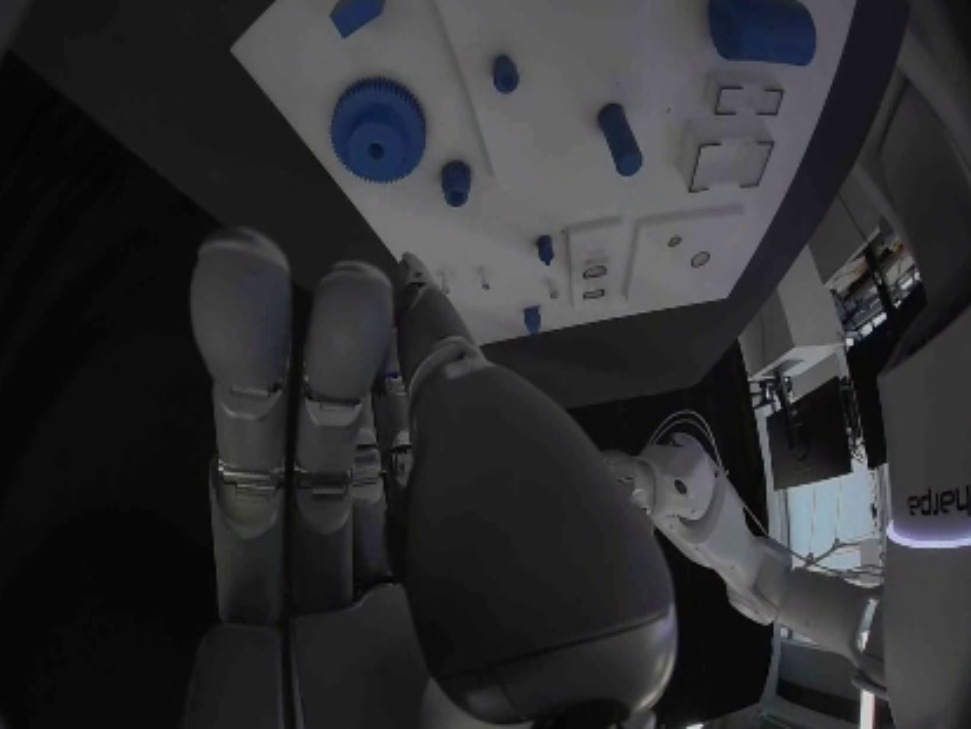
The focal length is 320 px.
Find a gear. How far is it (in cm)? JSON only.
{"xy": [382, 128], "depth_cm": 15.9}
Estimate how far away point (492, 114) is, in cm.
16.1
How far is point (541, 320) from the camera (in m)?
0.395
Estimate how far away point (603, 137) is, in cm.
16.6
